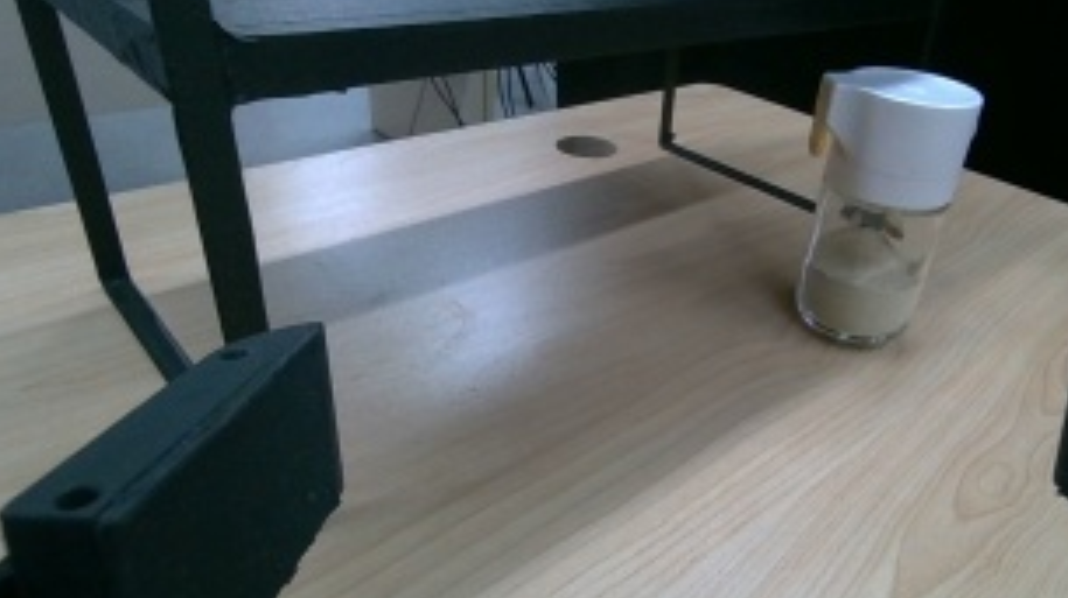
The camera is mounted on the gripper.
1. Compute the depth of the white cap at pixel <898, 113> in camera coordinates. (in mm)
Roughly 381 millimeters.
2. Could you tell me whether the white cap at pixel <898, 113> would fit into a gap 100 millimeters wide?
Yes
